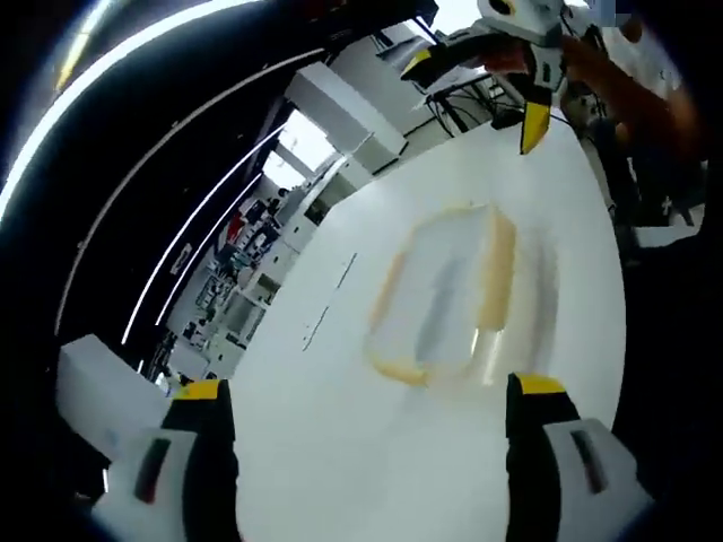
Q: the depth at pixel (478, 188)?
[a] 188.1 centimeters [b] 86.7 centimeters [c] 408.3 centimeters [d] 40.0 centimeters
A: d
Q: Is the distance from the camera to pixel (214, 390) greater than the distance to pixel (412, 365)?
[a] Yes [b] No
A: b
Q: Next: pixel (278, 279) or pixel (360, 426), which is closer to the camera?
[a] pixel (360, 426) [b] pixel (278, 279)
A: a
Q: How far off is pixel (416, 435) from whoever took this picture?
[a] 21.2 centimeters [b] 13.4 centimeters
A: a
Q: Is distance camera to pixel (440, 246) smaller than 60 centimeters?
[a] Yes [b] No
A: a
